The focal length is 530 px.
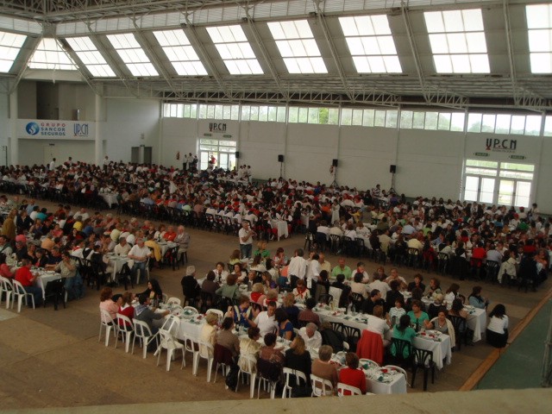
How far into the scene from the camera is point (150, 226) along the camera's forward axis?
15430 mm

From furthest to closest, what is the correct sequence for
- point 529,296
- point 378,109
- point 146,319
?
point 378,109
point 529,296
point 146,319

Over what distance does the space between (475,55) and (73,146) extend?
2795 cm

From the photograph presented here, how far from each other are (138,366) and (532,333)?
8133mm

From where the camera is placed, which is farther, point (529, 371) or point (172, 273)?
point (172, 273)

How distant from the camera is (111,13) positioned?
2864cm

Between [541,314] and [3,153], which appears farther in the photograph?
[3,153]

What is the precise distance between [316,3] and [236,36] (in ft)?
18.7

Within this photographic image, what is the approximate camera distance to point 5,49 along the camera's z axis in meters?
30.8

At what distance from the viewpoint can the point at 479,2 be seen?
1802 cm

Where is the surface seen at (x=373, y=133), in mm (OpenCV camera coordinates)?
(5736, -4321, 31234)

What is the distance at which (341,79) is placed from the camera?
25.5 meters

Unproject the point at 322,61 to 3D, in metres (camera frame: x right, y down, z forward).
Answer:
(2.17, -6.85, 25.11)

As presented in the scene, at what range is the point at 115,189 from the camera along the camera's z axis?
79.4ft

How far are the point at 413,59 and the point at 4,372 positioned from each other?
764 inches

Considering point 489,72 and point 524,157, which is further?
point 524,157

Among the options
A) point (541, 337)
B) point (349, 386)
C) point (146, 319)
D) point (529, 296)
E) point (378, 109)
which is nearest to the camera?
point (349, 386)

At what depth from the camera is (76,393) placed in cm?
761

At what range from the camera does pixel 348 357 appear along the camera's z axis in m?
6.78

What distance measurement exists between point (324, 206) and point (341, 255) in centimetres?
377

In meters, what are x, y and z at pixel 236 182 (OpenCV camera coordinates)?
(-2.24, -1.40, 30.44)

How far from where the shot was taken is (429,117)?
1155 inches

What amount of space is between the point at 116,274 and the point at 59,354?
160 inches
